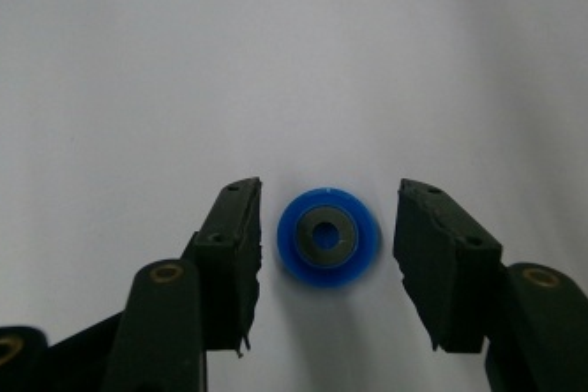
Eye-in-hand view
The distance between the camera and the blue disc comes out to 11.6cm.
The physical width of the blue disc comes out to 2.9cm.
